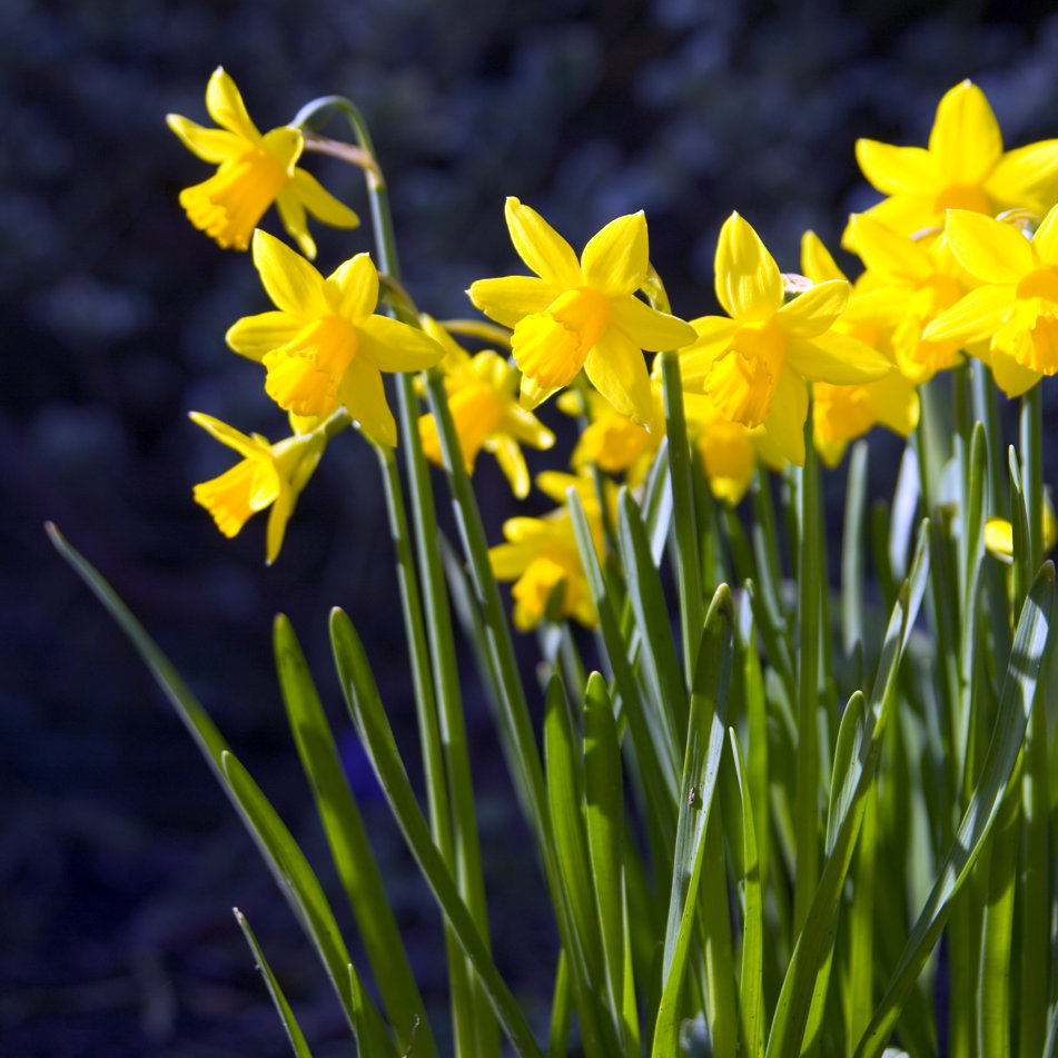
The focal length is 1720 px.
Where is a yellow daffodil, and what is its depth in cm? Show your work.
Position in the image: (771, 342)
Edges: (725, 221), (802, 460)
Span in pixels = √((802 - 725)² + (460 - 221)²) = 251 px
True span ≈ 5.6 cm
Depth = focal length · true span / span in pixels = 1720 · 5.6 / 251 = 38.4 cm
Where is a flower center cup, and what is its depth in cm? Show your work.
Position in the image: (748, 373)
Edges: (730, 421), (769, 319)
Span in pixels = √((769 - 730)² + (421 - 319)²) = 109 px
True span ≈ 2.4 cm
Depth = focal length · true span / span in pixels = 1720 · 2.4 / 109 = 37.9 cm
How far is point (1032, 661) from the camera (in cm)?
38.4
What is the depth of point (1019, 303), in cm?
38.2
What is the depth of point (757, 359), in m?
0.382
